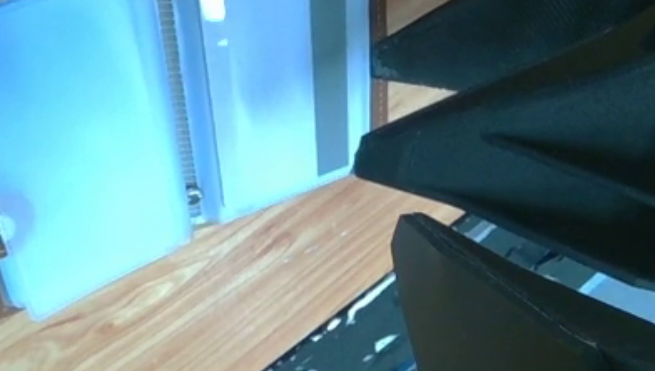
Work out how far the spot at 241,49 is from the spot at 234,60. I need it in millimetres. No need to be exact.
4 mm
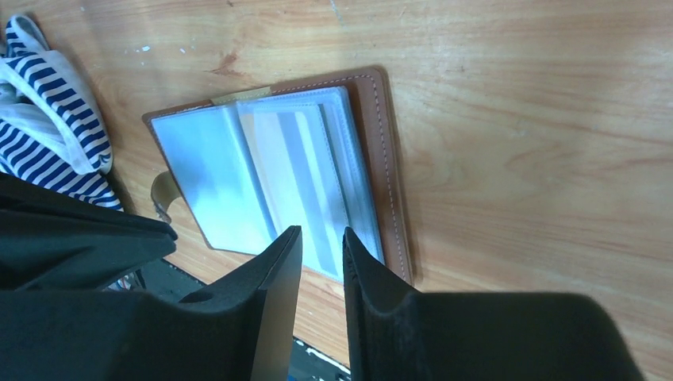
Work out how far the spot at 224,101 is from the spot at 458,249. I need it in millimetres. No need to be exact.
136 mm
